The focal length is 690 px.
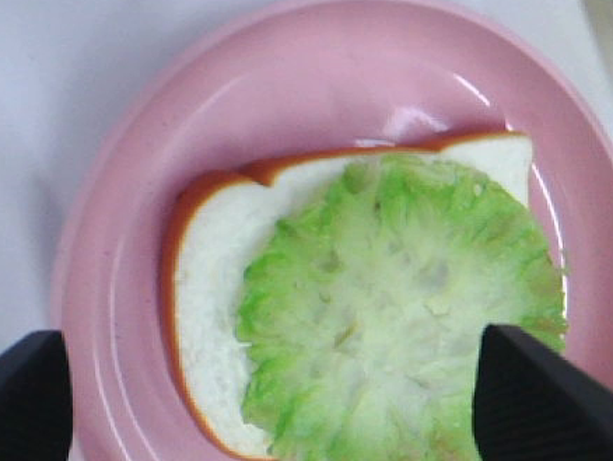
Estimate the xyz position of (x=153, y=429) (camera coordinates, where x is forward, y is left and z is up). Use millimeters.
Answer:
(232, 51, -66)

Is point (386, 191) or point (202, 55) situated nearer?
point (202, 55)

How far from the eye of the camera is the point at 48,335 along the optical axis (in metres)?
0.112

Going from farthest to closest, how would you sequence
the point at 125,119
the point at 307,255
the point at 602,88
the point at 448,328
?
1. the point at 602,88
2. the point at 448,328
3. the point at 307,255
4. the point at 125,119

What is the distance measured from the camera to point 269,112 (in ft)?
0.775

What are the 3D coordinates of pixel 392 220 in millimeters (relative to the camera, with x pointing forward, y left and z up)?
(227, -28, 3)

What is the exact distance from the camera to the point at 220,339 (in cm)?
21.6

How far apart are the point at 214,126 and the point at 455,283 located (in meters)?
0.096

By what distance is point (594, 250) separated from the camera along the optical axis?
26.7 cm

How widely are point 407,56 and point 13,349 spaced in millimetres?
180

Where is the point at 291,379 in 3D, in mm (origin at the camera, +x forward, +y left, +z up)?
(219, 5, -46)

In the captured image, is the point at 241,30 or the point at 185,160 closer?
the point at 241,30

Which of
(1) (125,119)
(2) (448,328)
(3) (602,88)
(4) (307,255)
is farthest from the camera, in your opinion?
(3) (602,88)

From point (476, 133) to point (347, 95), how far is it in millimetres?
50

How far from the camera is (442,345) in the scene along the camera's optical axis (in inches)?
9.46

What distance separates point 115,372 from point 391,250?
0.099 m

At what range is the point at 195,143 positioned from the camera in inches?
8.93

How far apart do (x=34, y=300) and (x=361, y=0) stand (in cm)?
14.4

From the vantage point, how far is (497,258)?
9.46 inches

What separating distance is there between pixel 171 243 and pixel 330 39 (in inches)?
3.40

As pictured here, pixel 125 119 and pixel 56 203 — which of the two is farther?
pixel 56 203

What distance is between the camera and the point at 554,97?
249 millimetres

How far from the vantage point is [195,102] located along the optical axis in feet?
0.722
